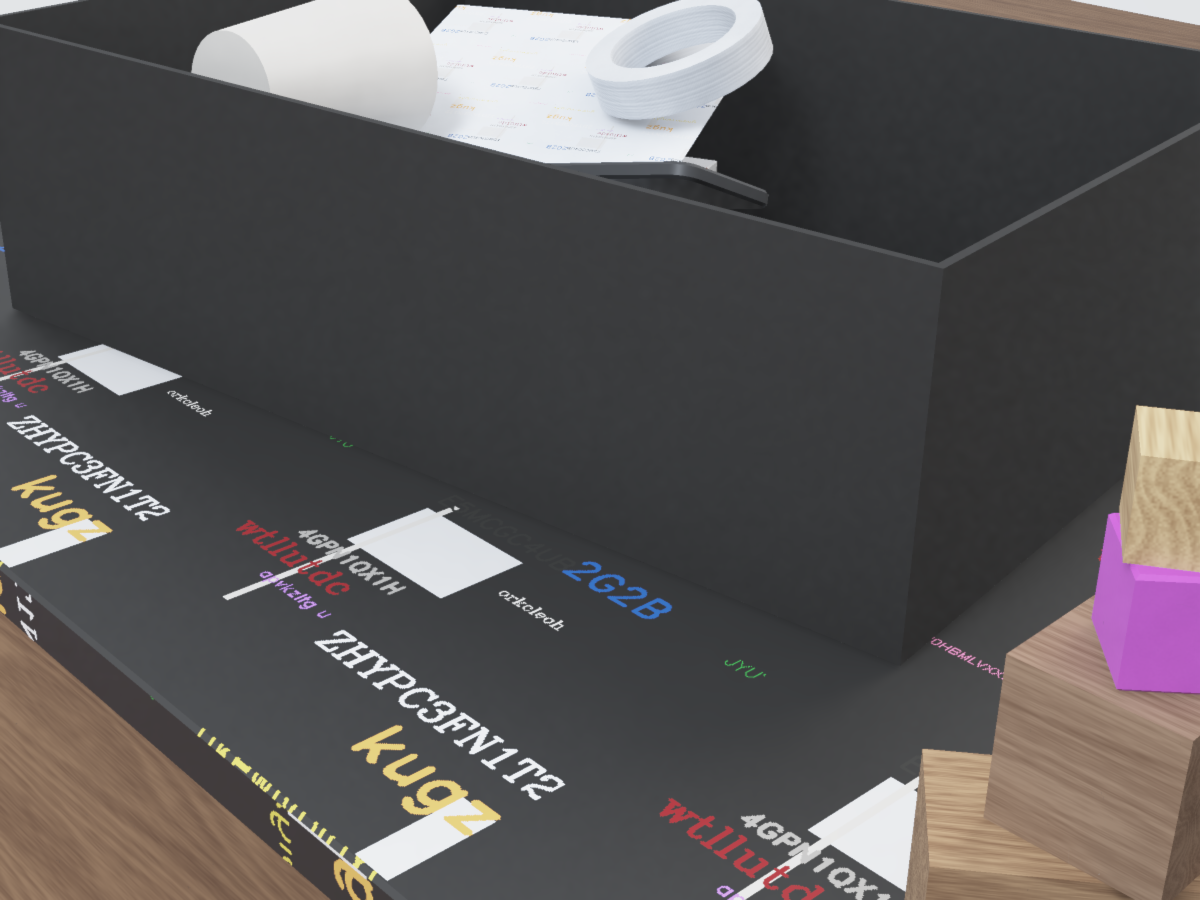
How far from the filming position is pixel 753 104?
3.730 ft

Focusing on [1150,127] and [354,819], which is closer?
[354,819]

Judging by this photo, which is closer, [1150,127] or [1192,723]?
[1192,723]

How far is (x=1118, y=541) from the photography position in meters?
0.477

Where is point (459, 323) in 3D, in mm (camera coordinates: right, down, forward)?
(-64, -58, 801)

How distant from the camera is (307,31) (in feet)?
3.025

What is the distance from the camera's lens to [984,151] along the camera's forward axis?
3.428ft

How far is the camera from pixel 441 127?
1.024m

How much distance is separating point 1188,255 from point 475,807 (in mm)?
453

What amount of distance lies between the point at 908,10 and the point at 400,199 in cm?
39.8

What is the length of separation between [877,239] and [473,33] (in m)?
0.289

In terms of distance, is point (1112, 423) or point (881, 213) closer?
point (1112, 423)

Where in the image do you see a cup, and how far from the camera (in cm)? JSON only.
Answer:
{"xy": [333, 58], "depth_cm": 92.5}

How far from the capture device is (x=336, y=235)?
32.82 inches

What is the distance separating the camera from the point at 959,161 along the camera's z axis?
1057mm

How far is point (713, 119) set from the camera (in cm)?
116.1

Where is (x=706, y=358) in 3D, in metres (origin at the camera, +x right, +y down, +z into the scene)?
(0.044, -0.037, 0.716)

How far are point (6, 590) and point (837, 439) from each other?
0.371 meters
